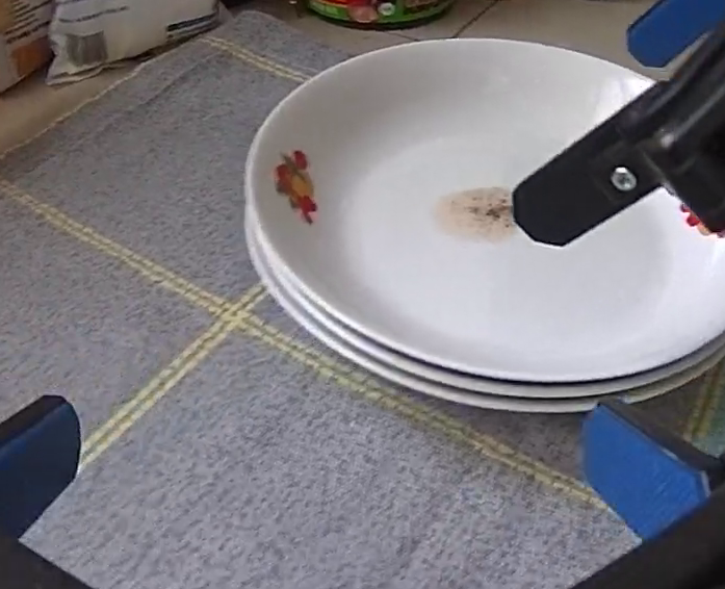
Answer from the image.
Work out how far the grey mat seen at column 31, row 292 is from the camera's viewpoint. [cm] 28.0 centimeters
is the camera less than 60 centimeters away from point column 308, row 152 yes
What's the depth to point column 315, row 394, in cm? 24.8 centimeters
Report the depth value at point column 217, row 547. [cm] 20.8 centimeters
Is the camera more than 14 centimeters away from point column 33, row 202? yes
